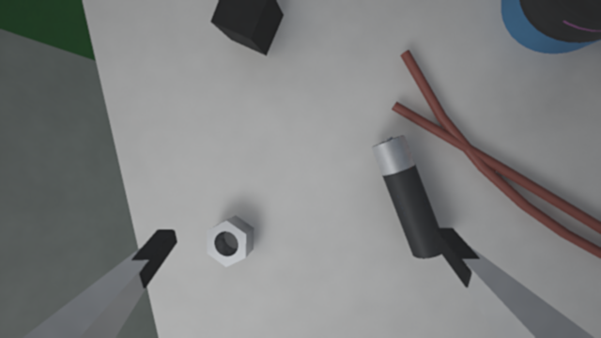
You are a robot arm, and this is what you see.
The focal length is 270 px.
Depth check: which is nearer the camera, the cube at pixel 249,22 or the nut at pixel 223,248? The cube.
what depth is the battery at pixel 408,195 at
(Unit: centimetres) 13.7 centimetres.
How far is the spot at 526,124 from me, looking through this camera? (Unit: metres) 0.141 metres.
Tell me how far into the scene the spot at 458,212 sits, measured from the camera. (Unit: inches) 5.9 inches.
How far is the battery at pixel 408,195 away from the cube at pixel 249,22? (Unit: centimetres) 12.2 centimetres.
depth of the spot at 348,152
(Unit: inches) 6.3 inches.
